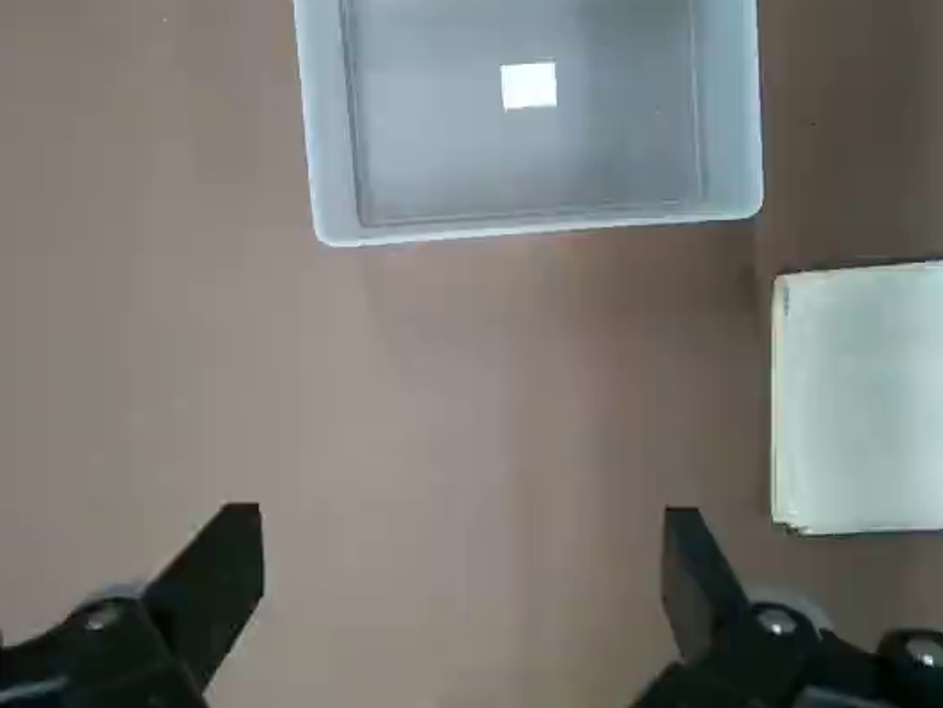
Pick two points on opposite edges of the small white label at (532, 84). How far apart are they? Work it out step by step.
Actual size ≈ 4.6 cm
Edge pixels: (501, 87), (556, 83)
Size in the image = sqrt((556 - 501)^2 + (87 - 83)^2) = 55 px
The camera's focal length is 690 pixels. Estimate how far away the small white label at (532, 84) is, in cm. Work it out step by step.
Distance from the camera = focal length * actual size / size in the image = 690 * 4.6 / 55 = 57.7 cm
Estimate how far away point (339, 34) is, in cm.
56.5
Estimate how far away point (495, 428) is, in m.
0.607
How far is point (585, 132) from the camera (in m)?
0.583
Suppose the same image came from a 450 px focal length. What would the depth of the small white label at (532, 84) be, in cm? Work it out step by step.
Distance from the camera = focal length * actual size / size in the image = 450 * 4.6 / 55 = 37.6 cm
